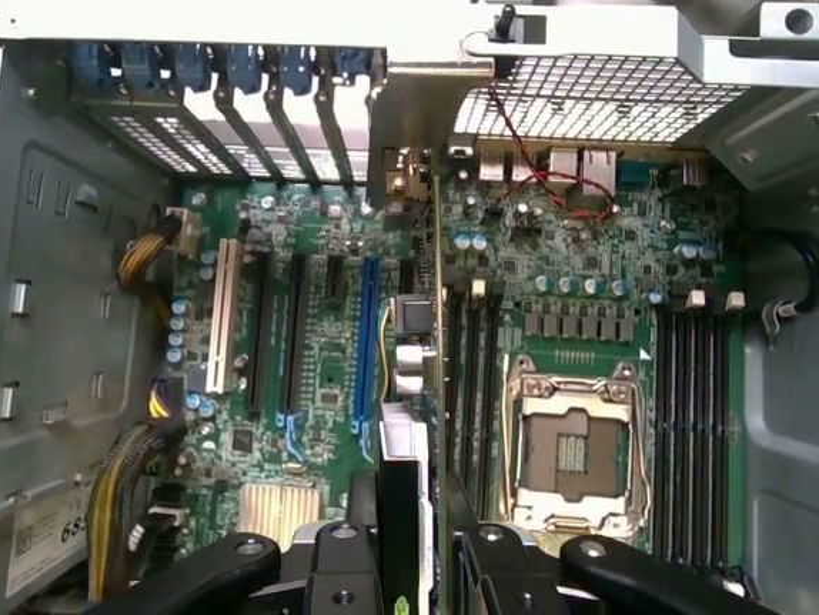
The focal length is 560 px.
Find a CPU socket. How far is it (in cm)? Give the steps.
Pixel: (580, 461)
Edges: (517, 449), (640, 445)
Apparent size = sqrt((640 - 517)^2 + (449 - 445)^2) = 123 px
Actual size: about 6.6 cm
Distance from the camera = focal length * actual size / apparent size = 560 * 6.6 / 123 = 30.0 cm
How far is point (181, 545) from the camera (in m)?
0.31
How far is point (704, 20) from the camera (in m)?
0.34
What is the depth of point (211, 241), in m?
0.33
